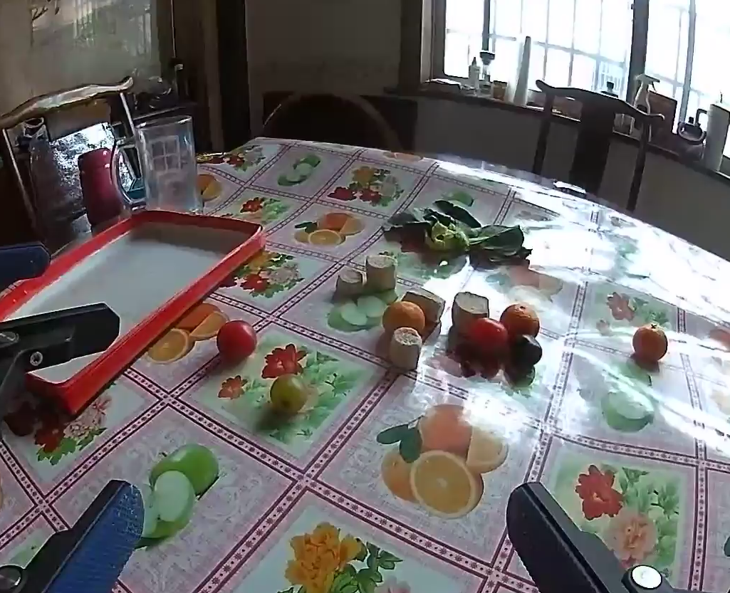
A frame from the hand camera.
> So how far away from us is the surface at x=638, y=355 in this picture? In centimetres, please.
34.4 cm
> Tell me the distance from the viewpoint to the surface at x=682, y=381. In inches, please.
12.0 in
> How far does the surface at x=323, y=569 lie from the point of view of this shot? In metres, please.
0.193 m
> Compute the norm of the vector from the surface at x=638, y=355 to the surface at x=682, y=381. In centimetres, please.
5.1 cm
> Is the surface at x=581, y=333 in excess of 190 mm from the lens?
yes
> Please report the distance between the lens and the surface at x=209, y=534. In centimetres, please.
20.2 cm
